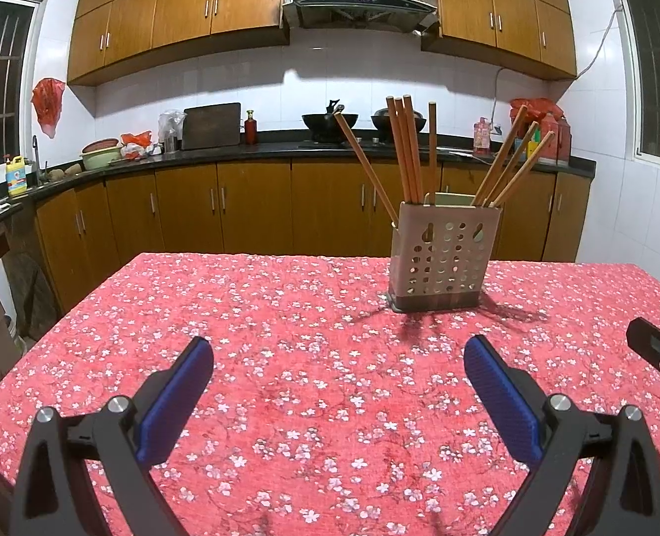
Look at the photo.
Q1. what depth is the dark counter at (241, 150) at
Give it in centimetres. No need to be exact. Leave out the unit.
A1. 149

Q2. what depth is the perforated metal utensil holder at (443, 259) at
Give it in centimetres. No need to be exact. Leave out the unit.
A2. 37

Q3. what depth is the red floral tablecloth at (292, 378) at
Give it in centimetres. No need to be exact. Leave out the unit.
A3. 28

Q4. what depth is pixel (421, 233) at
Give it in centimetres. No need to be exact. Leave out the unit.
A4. 34

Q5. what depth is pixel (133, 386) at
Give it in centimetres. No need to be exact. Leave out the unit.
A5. 25

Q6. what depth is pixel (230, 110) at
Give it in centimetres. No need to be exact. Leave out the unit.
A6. 176

